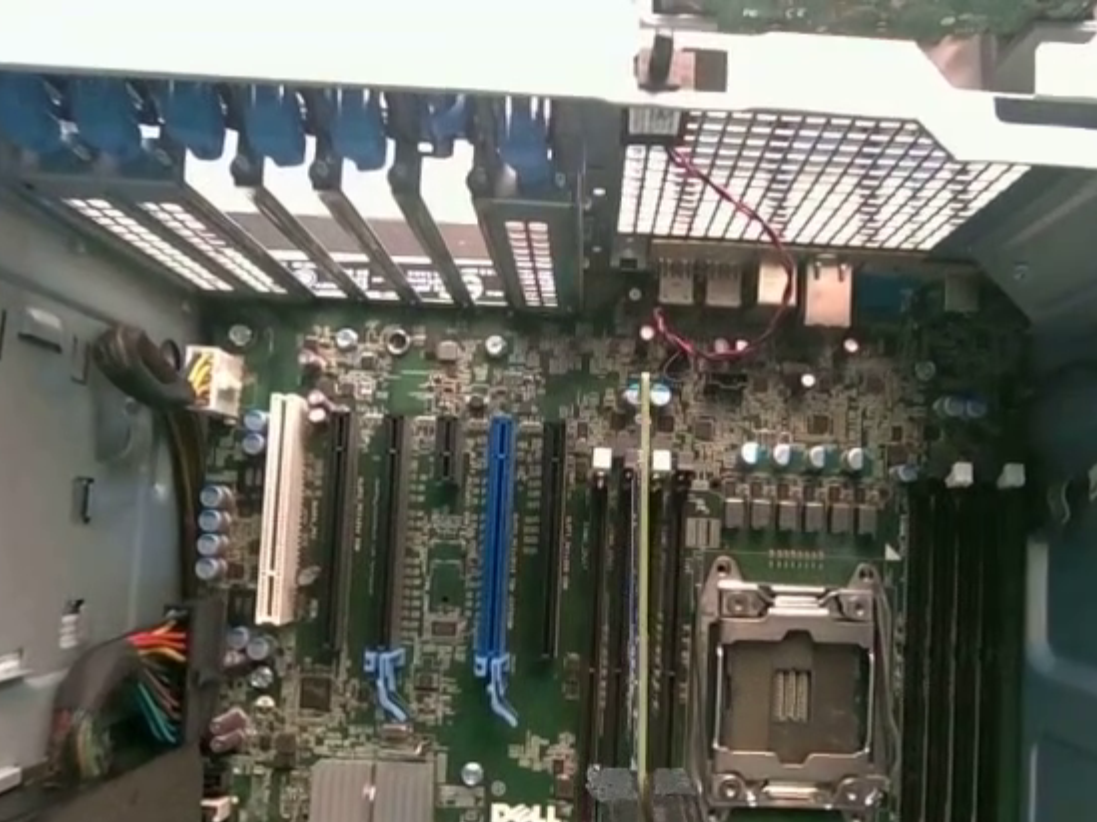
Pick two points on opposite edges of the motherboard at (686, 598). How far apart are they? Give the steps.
Actual size ≈ 30.2 cm
Endpoints: (231, 621), (1006, 582)
Size in pixels = √((1006 - 231)² + (621 - 582)²) = 776 px
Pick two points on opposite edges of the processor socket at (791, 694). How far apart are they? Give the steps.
Actual size ≈ 8.4 cm
Endpoints: (785, 807), (798, 587)
Size in pixels = √((798 - 785)² + (807 - 587)²) = 220 px
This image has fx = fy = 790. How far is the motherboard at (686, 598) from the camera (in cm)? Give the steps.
Distance from the camera = focal length · actual size / size in pixels = 790 · 30.2 / 776 = 30.7 cm
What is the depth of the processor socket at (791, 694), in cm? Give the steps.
Distance from the camera = focal length · actual size / size in pixels = 790 · 8.4 / 220 = 30.2 cm
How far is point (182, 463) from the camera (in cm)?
29.7
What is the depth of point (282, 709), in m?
0.302
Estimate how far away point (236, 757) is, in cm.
30.0
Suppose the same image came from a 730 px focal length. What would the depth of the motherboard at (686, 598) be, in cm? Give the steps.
Distance from the camera = focal length · actual size / size in pixels = 730 · 30.2 / 776 = 28.4 cm
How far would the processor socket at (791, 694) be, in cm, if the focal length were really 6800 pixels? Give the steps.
Distance from the camera = focal length · actual size / size in pixels = 6800 · 8.4 / 220 = 259.6 cm
